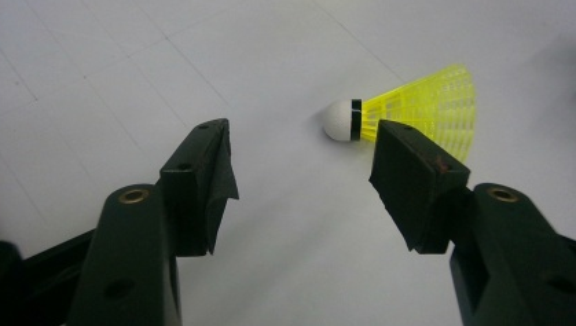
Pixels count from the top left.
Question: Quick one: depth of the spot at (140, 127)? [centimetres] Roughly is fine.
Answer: 19cm.

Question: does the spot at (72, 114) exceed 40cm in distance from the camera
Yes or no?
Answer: No.

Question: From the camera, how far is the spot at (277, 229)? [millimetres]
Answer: 173mm.

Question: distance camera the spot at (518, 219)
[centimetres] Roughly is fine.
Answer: 6cm.

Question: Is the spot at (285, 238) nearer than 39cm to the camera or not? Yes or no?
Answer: Yes.

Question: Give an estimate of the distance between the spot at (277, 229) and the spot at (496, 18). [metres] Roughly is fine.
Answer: 0.29m.

